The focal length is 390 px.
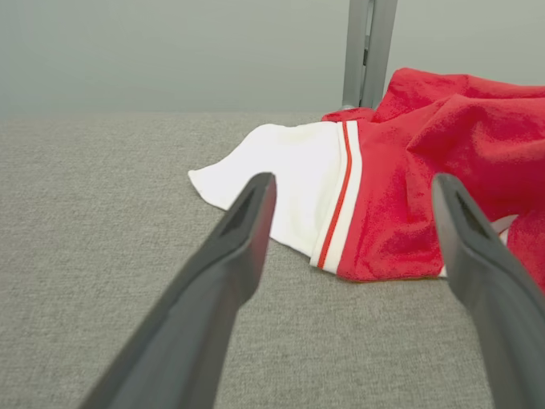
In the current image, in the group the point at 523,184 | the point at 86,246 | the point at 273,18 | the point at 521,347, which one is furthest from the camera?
the point at 273,18

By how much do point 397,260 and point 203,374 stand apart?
17.0 cm

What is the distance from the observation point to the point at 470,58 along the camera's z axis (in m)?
0.627

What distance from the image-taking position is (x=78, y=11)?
586mm

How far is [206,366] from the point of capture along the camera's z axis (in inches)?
2.80

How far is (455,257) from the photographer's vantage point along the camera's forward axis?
0.264 ft

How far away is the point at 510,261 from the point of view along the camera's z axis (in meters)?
0.071

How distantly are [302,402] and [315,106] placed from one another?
0.573m

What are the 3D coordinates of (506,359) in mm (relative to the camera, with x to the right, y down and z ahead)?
(38, 26, 61)

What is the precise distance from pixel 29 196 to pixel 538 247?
0.318 m

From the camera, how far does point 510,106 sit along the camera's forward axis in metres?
0.189

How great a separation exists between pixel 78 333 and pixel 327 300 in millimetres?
122

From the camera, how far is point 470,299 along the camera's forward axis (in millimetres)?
77

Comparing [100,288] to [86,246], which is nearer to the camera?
[100,288]

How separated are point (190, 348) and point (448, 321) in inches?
6.66

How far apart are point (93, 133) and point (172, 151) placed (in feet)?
0.284

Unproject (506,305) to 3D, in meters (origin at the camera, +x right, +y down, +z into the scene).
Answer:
(0.041, 0.018, 0.065)

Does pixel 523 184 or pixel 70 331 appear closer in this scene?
pixel 523 184

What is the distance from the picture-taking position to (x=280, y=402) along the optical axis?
0.178 meters

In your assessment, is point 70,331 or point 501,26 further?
point 501,26

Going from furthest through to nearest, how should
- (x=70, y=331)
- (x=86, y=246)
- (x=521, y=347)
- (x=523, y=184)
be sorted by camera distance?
(x=86, y=246), (x=70, y=331), (x=523, y=184), (x=521, y=347)

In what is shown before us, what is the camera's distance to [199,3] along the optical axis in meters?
0.578

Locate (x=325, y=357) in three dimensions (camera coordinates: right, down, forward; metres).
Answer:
(0.026, 0.072, 0.190)
